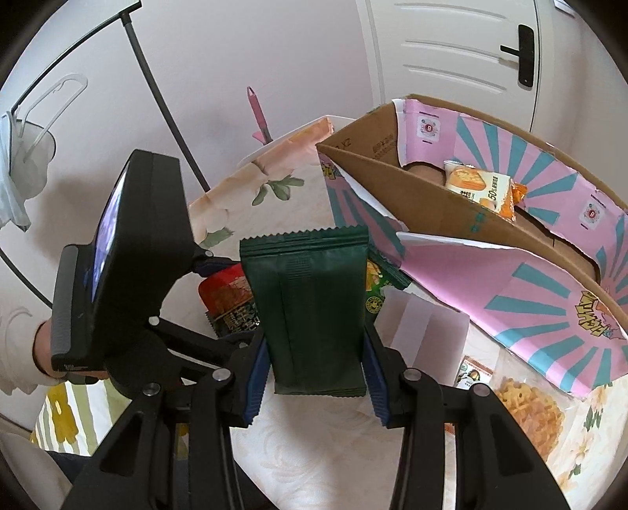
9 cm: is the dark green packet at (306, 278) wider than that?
No.

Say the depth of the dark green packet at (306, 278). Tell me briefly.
The dark green packet at (306, 278) lies at roughly 93 mm from the camera.

